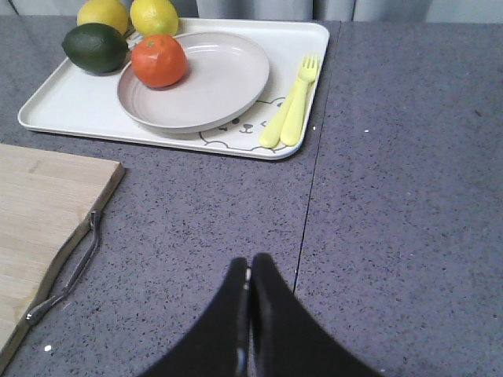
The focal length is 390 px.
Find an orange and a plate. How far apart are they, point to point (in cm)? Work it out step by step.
Orange: pixel (159, 64), depth ≈ 49.1 cm
Plate: pixel (224, 80), depth ≈ 53.3 cm
Offset across the image ≈ 7.9 cm
Depth offset = 53.3 − 49.1 = 4.2 cm
Distance = √(offset across the image² + depth offset²) = √(7.9² + 4.2²) = 8.9 cm
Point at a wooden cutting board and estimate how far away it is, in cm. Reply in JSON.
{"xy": [51, 190], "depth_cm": 41.6}
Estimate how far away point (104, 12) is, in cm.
58.0
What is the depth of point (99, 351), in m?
0.318
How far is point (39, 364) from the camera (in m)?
0.316
